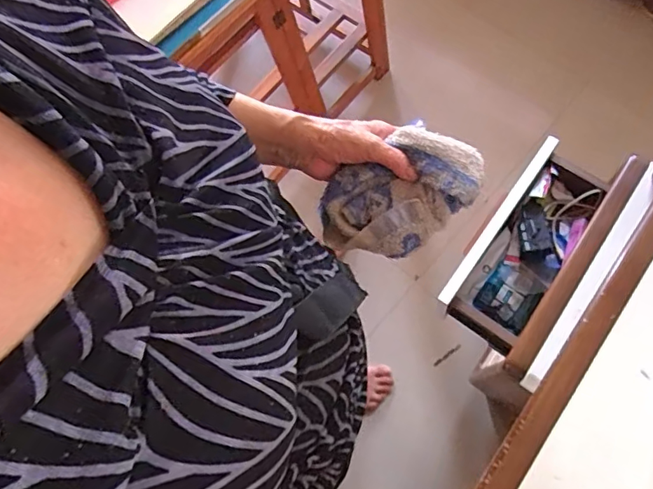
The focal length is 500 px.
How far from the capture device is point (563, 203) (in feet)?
2.661

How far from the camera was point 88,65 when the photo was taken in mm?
234

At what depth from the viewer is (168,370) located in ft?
0.732

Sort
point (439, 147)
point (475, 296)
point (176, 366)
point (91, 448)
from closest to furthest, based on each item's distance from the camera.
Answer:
point (91, 448) → point (176, 366) → point (439, 147) → point (475, 296)

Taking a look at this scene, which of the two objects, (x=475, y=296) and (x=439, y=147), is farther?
(x=475, y=296)

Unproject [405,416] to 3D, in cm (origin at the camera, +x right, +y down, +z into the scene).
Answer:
(20.0, 41.5, 125.8)

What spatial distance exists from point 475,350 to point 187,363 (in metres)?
1.098

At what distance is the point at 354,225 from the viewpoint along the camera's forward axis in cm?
51.6

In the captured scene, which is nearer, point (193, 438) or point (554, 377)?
point (193, 438)

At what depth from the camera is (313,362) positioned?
365 millimetres

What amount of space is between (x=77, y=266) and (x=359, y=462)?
1167mm

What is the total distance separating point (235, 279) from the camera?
0.879 ft

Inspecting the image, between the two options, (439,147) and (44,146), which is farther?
(439,147)

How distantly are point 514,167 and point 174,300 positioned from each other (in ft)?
5.524

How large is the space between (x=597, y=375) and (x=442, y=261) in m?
0.815

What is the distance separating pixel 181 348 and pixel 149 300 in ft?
0.082

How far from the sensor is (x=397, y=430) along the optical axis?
4.108ft

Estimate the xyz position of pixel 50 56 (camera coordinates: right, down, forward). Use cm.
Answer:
(-11.4, -8.1, 22.4)

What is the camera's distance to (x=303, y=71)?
3.750 ft

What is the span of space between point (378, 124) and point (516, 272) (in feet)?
1.305

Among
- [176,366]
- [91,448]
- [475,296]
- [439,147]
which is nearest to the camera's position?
[91,448]

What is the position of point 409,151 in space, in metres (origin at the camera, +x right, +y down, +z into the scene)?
(0.085, -0.095, 0.493)

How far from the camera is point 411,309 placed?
1.297 metres
